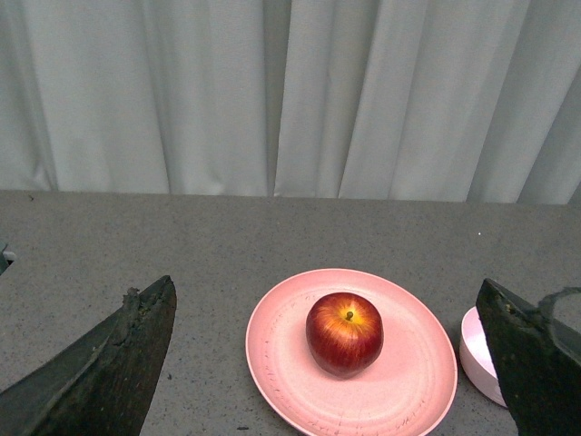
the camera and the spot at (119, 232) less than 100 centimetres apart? Yes.
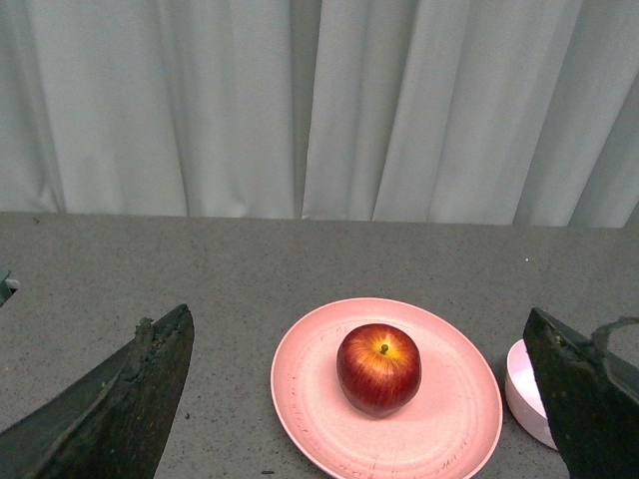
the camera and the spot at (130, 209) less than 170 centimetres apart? Yes.
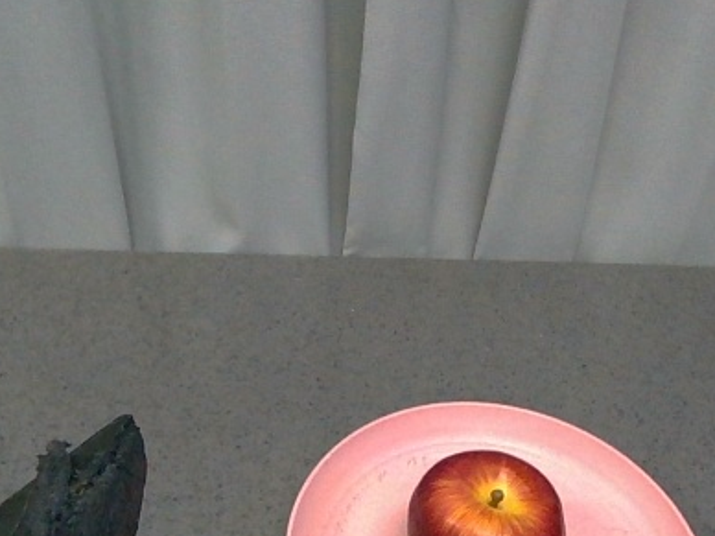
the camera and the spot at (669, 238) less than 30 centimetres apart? No.
